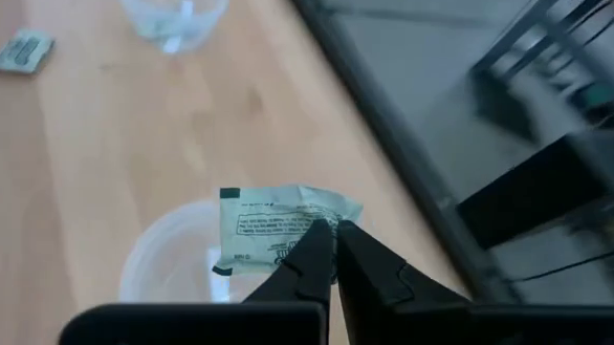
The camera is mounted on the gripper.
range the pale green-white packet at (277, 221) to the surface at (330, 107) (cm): 30.9
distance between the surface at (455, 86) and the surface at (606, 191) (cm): 127.8
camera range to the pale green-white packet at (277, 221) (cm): 10.9
